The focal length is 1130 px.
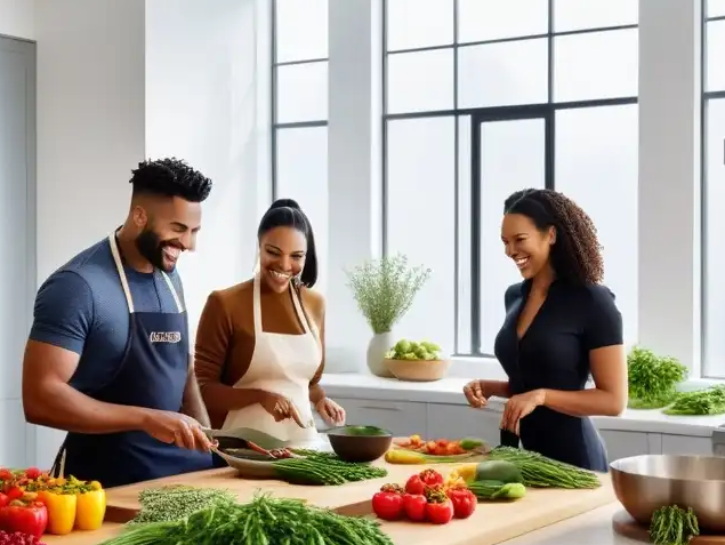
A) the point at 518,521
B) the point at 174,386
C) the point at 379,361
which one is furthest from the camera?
the point at 379,361

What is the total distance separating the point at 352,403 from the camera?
5.84m

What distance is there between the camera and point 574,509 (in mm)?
2743

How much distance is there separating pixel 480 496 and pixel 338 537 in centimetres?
92

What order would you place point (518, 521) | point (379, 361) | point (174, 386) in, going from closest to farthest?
point (518, 521)
point (174, 386)
point (379, 361)

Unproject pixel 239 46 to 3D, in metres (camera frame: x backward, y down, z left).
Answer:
(-6.90, -1.38, 0.75)

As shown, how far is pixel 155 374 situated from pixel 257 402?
529 millimetres

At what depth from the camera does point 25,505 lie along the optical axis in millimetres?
2230

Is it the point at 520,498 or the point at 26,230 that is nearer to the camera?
the point at 520,498

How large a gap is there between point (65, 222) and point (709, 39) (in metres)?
3.60

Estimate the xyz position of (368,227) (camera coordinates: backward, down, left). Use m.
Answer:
(-6.66, -0.26, -0.03)

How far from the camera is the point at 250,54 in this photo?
703 centimetres

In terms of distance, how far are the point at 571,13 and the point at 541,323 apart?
310 cm

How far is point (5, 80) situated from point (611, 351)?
13.9 ft

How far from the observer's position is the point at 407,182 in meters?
6.72

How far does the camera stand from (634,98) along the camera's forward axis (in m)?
5.97

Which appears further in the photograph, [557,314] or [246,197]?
[246,197]

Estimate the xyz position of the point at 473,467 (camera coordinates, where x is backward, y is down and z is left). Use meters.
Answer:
(-3.08, 0.53, -0.30)

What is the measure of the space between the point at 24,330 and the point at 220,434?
3.69 meters

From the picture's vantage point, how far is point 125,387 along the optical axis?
314cm

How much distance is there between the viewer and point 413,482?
2504 millimetres

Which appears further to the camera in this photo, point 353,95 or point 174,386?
point 353,95

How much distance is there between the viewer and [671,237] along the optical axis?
568cm
